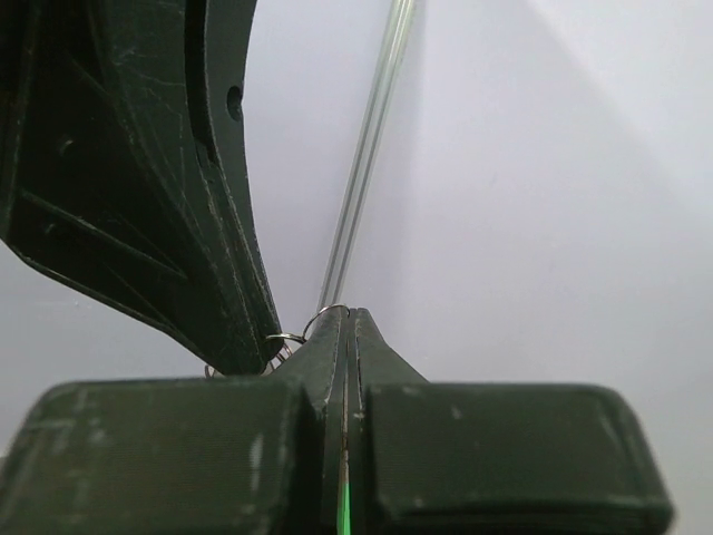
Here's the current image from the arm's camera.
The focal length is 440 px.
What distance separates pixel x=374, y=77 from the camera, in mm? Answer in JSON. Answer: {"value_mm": 777}
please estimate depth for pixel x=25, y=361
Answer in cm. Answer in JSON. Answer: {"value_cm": 56.3}
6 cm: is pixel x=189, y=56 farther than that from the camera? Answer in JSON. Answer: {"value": true}
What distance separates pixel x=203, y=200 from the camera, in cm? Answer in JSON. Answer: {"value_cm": 10.7}
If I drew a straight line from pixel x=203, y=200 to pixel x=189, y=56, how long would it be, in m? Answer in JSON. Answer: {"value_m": 0.033}
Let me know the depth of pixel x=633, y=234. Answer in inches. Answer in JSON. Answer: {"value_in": 19.7}
